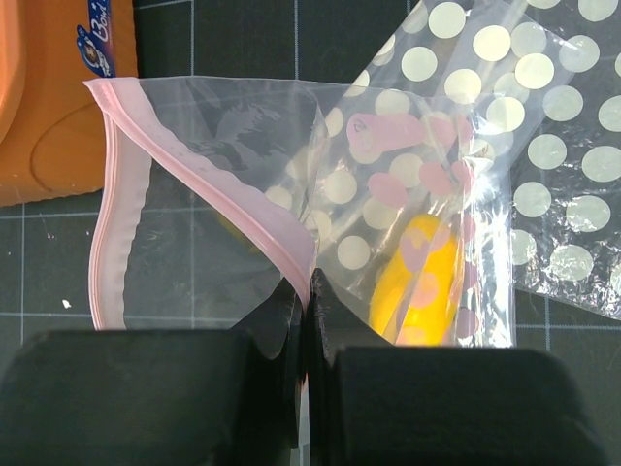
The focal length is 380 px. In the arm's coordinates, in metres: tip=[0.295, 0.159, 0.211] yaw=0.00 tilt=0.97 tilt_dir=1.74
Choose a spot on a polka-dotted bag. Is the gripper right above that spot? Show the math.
Polka-dotted bag: pixel (572, 222)
Where the gripper would land: (357, 269)
Offset right in the picture ≈ 0.171 m
Offset up in the picture ≈ 0.039 m
Picture right, in the arm's axes = (cos(yaw), sin(yaw)) = (cos(0.00), sin(0.00)) = (1.000, 0.000)
Picture up, in the arm's axes = (-sin(yaw), cos(yaw)) = (0.000, 1.000)
Move = offset right · picture right + offset up · picture up = 0.171 · (1.000, 0.000) + 0.039 · (0.000, 1.000) = (0.171, 0.039) m
Target = tip + move = (0.295, 0.159) + (0.171, 0.039) = (0.466, 0.198) m
Distance to move = √(0.171² + 0.039²) = 0.175 m
Lined up (within 0.02 m)? 0.175 ≥ 0.02, so no
